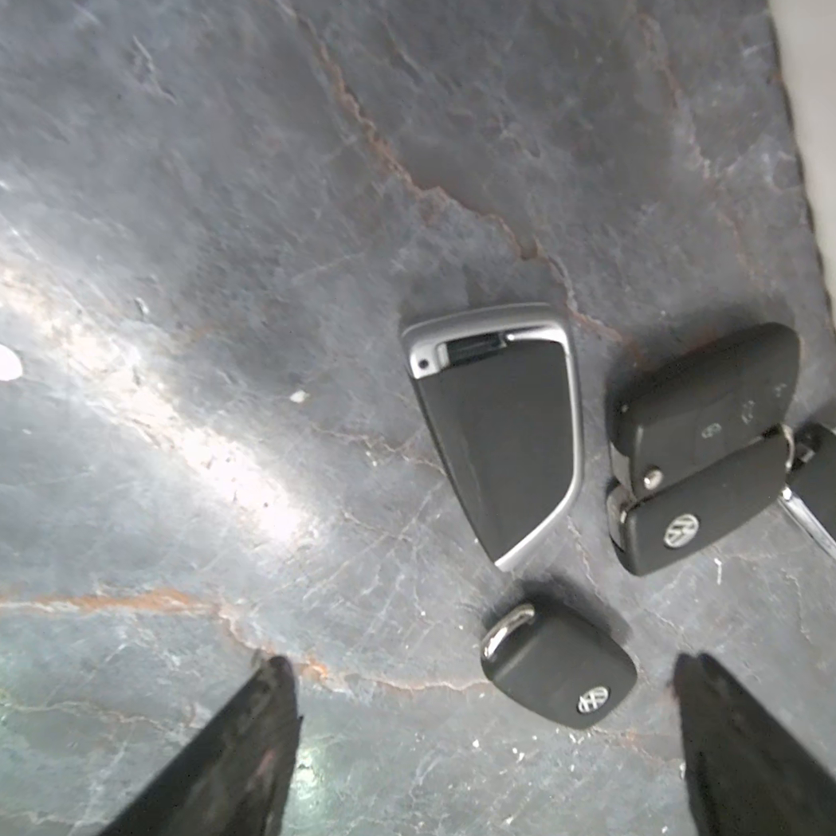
Laterally, the car key located at [557, 665] lies away from the gripper tips by 2.4 centimeters to the right.
